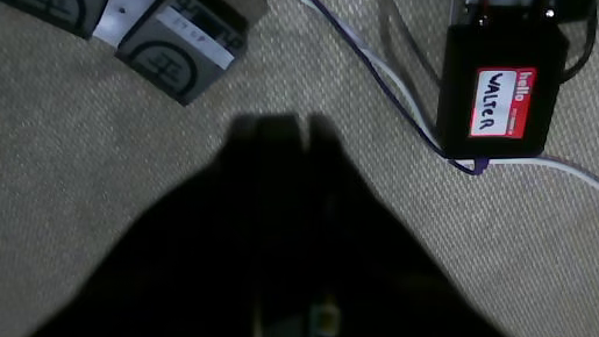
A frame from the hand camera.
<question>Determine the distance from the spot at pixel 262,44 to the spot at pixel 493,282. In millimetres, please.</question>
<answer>479 mm</answer>
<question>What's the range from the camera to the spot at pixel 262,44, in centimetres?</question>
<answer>Roughly 64.5 cm.</answer>
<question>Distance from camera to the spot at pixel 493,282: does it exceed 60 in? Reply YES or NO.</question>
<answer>NO.</answer>
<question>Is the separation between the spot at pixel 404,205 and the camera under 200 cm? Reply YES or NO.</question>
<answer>YES.</answer>
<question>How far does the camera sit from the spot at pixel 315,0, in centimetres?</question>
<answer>Maybe 61.7 cm.</answer>
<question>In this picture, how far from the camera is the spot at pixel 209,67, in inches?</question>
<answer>It's about 24.3 in away.</answer>
